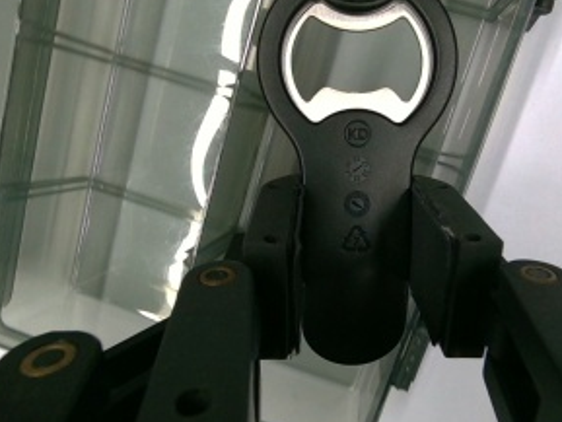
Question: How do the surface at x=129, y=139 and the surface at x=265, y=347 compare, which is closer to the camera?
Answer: The surface at x=265, y=347

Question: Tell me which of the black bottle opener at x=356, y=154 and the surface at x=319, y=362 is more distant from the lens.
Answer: The surface at x=319, y=362

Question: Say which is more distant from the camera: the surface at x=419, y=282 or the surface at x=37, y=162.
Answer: The surface at x=37, y=162

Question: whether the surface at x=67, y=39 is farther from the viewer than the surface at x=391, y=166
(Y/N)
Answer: Y

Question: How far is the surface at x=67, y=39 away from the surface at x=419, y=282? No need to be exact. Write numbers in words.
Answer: Thirteen centimetres

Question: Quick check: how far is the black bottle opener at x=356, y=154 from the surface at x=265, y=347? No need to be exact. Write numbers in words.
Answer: Four centimetres

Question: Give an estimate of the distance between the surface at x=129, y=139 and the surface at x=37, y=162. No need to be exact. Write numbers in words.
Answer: Three centimetres

